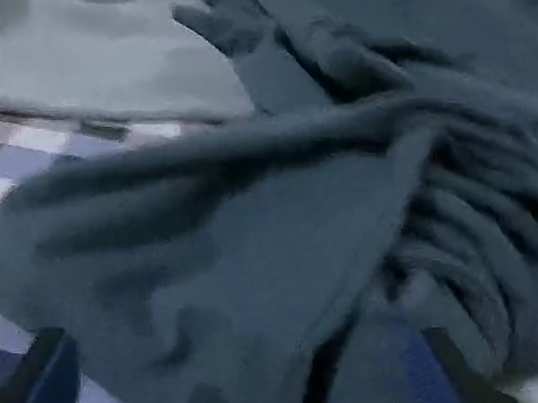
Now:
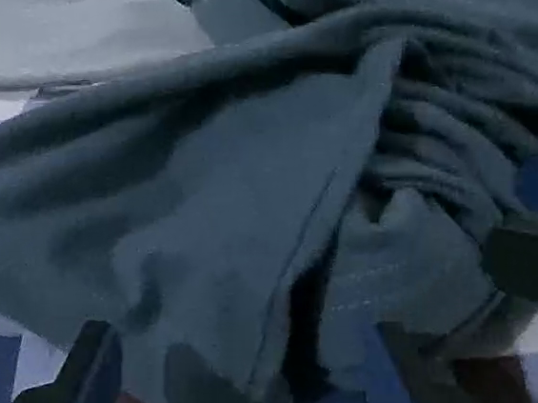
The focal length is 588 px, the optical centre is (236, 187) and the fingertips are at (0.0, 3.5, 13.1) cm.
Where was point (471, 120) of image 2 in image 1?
[487, 210]
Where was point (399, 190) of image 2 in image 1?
[416, 272]
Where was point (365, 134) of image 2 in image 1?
[391, 220]
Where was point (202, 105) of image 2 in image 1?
[244, 172]
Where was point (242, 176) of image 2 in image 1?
[275, 244]
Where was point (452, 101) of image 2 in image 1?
[471, 190]
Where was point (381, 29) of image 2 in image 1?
[414, 116]
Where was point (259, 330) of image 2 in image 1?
[279, 384]
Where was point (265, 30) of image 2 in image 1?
[305, 101]
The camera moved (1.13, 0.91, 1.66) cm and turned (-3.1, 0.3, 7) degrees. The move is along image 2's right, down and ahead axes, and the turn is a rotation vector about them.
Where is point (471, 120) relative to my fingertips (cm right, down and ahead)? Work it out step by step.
In image 1: (487, 210)
Lens distortion: too large to triangulate
Depth by eye ≈ 20.1 cm
Right of the camera ≈ 8.6 cm
Down from the camera ≈ -2.4 cm
From the fingertips = (right, down, depth) - fingertips = (8.6, -2.4, 20.1) - (0.0, 3.5, 13.1) = (8.6, -5.9, 7.0) cm
Between the fingers? no
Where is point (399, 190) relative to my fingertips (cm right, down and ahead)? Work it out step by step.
In image 1: (416, 272)
Lens distortion: too large to triangulate
Depth by eye ≈ 14.8 cm
Right of the camera = (x - centre x) * depth / focal length = (399 - 236) * 14.8 / 588 = 4.1 cm
Down from the camera = (y - centre y) * depth / focal length = (190 - 187) * 14.8 / 588 = 0.1 cm
From the fingertips = (right, down, depth) - fingertips = (4.1, 0.1, 14.8) - (0.0, 3.5, 13.1) = (4.1, -3.4, 1.7) cm
Between the fingers? no
